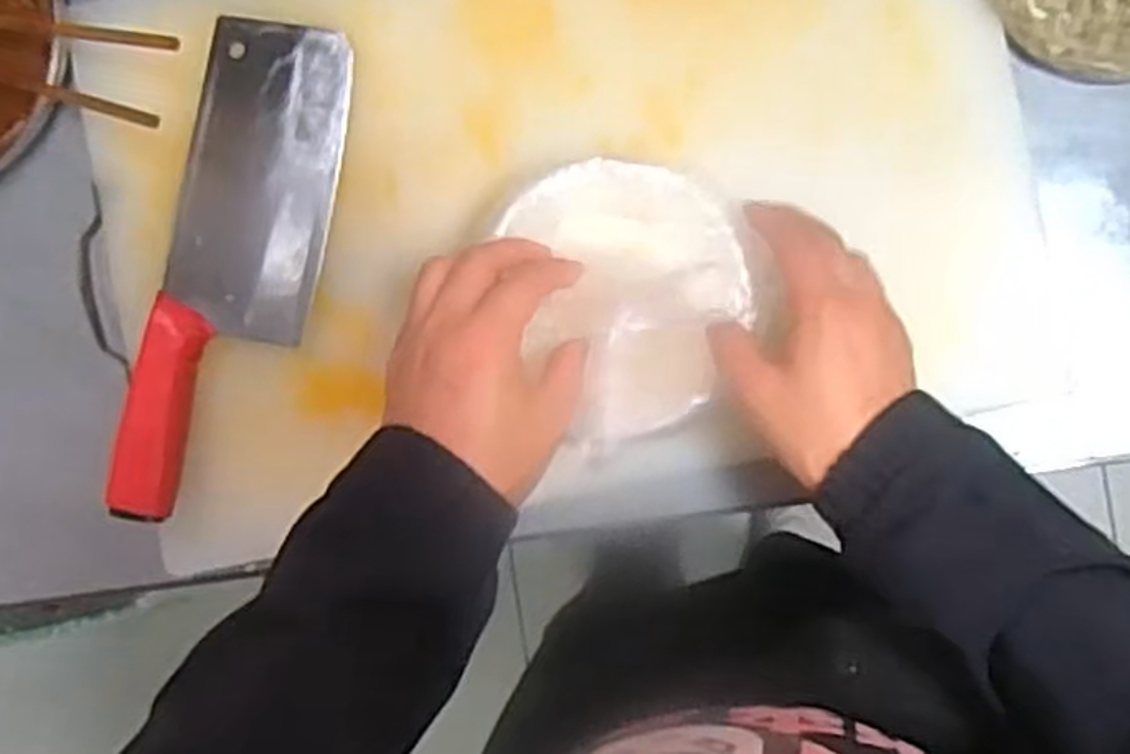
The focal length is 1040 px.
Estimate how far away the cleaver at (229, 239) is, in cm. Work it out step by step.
Endpoints: (293, 23), (169, 518)
True span ~ 30.6 cm
Span in pixels = sqrt((293 - 169)**2 + (518 - 23)**2) = 510 px
Distance from the camera = focal length * true span / span in pixels = 1040 * 30.6 / 510 = 62.4 cm
